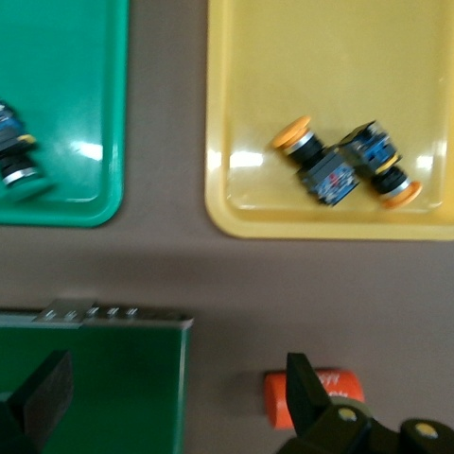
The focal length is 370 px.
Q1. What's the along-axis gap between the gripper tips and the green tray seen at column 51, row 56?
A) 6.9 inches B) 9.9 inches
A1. A) 6.9 inches

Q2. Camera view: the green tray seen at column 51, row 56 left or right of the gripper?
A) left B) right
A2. A) left

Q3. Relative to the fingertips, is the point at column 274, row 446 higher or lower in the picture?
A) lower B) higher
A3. A) lower

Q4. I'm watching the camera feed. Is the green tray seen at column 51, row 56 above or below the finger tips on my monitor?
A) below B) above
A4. B) above

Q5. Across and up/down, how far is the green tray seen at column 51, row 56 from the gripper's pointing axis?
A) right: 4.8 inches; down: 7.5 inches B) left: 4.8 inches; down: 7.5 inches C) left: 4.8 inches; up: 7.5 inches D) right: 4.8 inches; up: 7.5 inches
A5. C) left: 4.8 inches; up: 7.5 inches

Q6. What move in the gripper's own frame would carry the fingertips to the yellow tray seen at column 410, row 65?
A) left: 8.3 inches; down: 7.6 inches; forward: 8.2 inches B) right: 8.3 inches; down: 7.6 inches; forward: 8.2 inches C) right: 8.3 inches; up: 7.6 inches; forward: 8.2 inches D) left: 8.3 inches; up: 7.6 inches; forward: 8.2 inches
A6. C) right: 8.3 inches; up: 7.6 inches; forward: 8.2 inches

